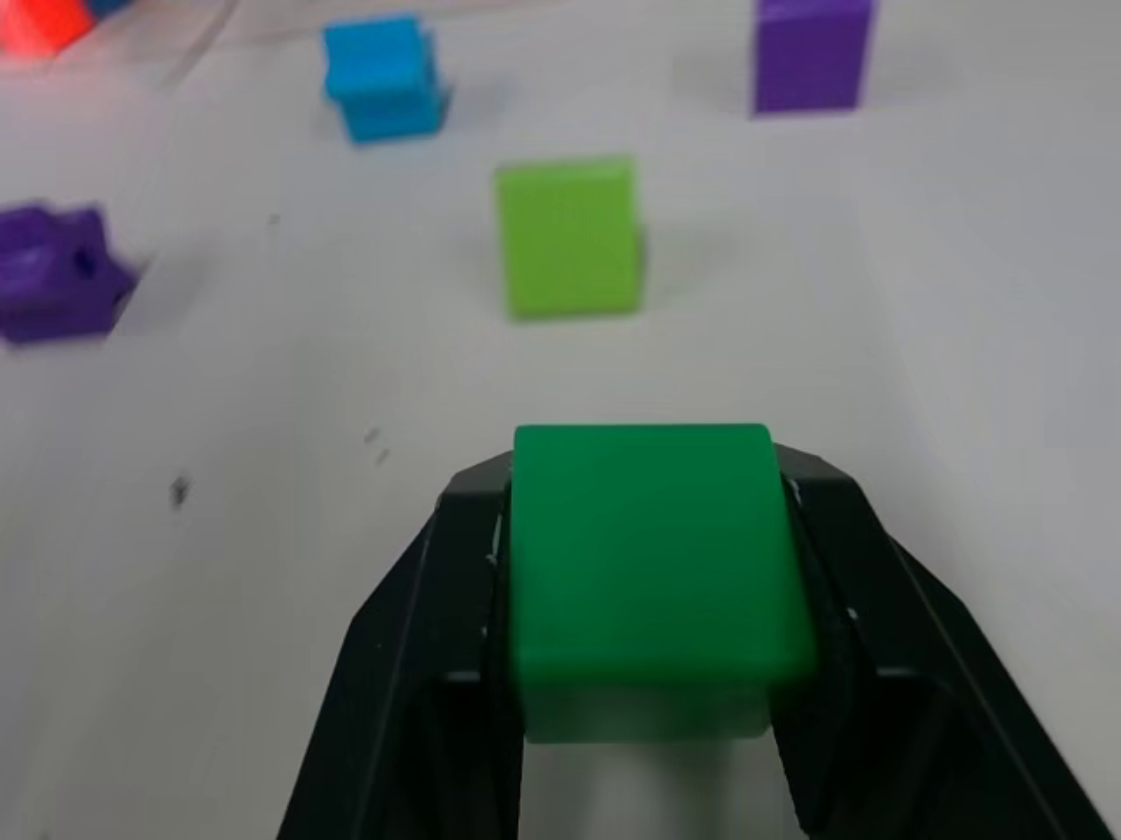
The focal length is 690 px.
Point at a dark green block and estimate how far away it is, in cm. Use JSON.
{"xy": [650, 557], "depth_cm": 6.8}
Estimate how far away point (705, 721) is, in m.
0.07
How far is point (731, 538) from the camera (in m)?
0.07
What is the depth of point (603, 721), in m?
0.07
